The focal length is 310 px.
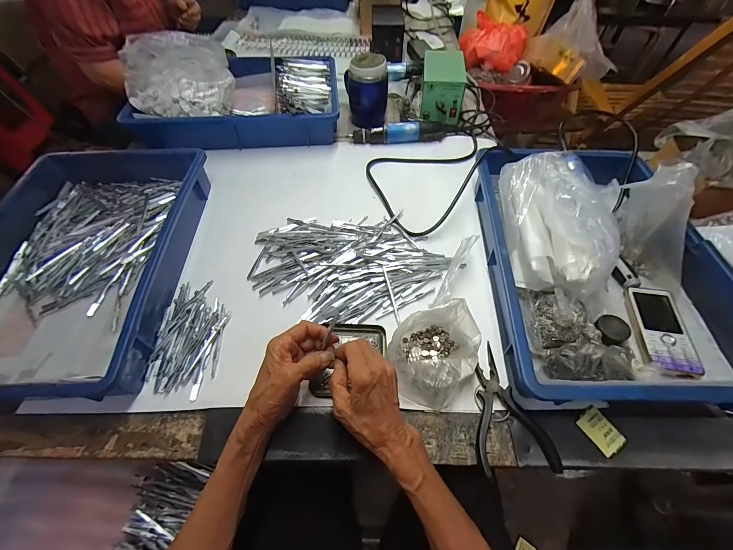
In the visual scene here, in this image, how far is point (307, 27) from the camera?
1.096 meters

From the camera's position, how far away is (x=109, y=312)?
46.1 centimetres

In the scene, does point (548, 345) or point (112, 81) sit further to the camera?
point (112, 81)

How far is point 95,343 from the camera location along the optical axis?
1.463 ft

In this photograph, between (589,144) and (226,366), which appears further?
(589,144)

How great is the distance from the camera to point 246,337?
437mm

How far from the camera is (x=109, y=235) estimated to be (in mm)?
535

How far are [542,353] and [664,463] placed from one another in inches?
6.44

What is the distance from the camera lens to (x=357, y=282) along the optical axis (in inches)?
18.72

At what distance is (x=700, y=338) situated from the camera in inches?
16.46

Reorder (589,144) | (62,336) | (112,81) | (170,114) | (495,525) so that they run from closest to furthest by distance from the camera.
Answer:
(495,525) → (62,336) → (170,114) → (112,81) → (589,144)

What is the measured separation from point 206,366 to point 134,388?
0.092 metres

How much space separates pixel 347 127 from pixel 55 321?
25.98 inches

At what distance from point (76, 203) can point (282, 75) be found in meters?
0.490

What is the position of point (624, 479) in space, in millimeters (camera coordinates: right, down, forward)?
(747, 590, 896)

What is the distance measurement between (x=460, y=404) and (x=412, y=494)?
0.130 meters

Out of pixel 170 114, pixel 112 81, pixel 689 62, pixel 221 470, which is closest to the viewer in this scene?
pixel 221 470

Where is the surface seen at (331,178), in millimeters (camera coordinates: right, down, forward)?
(-72, -195, 625)

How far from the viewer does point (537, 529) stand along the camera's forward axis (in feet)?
2.833

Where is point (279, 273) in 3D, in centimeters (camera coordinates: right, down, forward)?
(-13.9, -0.3, 49.3)

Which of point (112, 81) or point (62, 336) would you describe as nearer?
point (62, 336)

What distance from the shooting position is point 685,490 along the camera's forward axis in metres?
0.832
